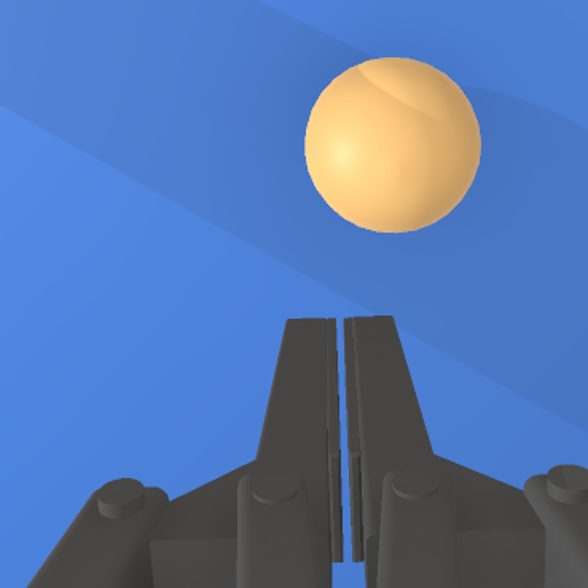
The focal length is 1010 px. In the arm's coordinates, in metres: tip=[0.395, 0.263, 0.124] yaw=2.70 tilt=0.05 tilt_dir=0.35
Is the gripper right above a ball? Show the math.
Ball: at (392, 145)
Going straight down, the gripper lands at: (348, 176)
Offset right in the picture ≈ 0.011 m
Offset up in the picture ≈ 0.007 m
Picture right, in the arm's axes = (cos(yaw), sin(yaw)) = (cos(2.70), sin(2.70)) = (-0.904, 0.427)
Picture up, in the arm's axes = (-sin(yaw), cos(yaw)) = (-0.427, -0.904)
Move = offset right × picture right + offset up × picture up = 0.011 × (-0.904, 0.427) + 0.007 × (-0.427, -0.904) = (-0.013, -0.002) m
Target = tip + move = (0.395, 0.263) + (-0.013, -0.002) = (0.382, 0.261) m
Distance to move = √((-0.013)² + (-0.002)²) = 0.013 m
Lined up (within 0.02 m)? 0.013 < 0.02, so yes
